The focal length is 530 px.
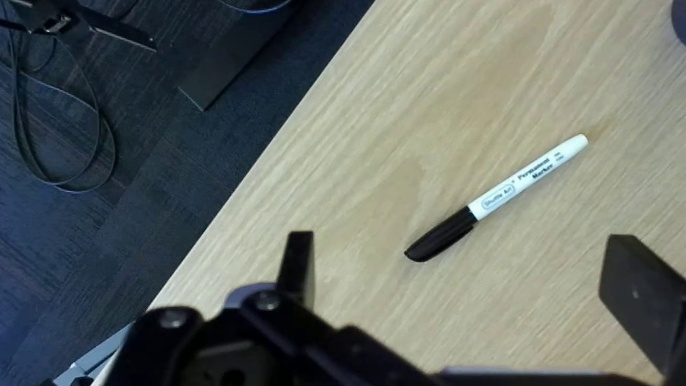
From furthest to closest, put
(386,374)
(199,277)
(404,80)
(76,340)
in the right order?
(76,340), (199,277), (404,80), (386,374)

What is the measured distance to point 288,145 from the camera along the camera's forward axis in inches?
14.65

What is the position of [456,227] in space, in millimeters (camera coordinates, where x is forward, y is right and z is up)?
(353, 76, -23)

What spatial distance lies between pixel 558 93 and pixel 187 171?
97.1cm

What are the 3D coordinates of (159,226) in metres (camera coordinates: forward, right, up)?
(1.222, -0.414, -0.075)

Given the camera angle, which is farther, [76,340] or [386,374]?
[76,340]

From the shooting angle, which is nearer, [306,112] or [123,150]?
[306,112]

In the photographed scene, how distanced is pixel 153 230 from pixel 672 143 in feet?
3.62

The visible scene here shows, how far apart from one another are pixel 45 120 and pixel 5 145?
11.5cm

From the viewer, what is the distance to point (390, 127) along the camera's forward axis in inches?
14.21

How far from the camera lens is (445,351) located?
1.252ft

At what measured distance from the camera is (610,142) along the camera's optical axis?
34.5 centimetres

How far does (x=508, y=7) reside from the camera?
1.113 feet

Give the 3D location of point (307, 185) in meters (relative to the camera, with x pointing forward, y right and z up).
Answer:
(0.375, -0.025, 0.006)

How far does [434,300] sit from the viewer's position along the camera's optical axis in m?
0.38

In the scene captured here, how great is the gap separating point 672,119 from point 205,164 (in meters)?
0.98

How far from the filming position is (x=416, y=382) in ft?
0.28

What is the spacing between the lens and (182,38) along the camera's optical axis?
1.14 meters

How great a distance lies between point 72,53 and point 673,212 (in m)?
1.20

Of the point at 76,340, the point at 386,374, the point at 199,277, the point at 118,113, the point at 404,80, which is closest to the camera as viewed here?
the point at 386,374

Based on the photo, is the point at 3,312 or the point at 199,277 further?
the point at 3,312

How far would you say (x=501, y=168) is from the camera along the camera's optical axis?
0.36 m

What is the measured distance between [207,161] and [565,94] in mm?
938
